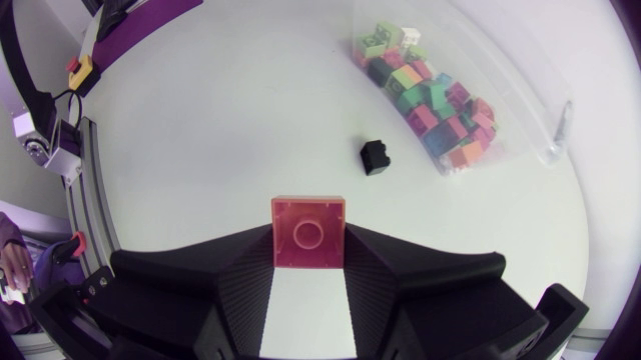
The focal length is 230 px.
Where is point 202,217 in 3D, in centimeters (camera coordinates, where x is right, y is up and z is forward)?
(-13.0, -5.9, 24.7)

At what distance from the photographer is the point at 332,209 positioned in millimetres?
95

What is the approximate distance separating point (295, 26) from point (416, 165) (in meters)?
0.300

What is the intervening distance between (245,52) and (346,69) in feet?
0.529

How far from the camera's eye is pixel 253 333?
0.207 feet

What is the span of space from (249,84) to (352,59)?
15.9cm

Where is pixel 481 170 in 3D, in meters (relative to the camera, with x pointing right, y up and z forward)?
(0.254, -0.003, 0.272)

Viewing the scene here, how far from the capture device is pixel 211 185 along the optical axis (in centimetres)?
25.9

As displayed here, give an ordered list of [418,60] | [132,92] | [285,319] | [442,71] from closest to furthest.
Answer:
[442,71] < [418,60] < [285,319] < [132,92]

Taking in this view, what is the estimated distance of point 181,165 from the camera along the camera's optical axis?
0.868 ft

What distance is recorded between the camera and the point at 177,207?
24.9cm

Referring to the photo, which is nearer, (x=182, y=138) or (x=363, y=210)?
(x=363, y=210)

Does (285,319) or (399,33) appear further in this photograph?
(285,319)

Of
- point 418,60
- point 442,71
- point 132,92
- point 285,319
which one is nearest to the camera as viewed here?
point 442,71

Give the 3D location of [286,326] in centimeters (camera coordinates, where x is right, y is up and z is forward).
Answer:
(-2.8, -18.0, 21.3)

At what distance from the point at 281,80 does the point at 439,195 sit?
10.42 inches

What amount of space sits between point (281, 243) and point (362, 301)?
0.044m

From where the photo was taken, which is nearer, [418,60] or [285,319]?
[418,60]

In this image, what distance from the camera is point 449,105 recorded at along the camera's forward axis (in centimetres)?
19.1

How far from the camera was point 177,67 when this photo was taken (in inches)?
12.36

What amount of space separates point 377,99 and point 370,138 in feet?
0.207

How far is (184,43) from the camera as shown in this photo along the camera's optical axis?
333 mm

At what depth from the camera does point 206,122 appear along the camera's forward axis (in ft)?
0.929
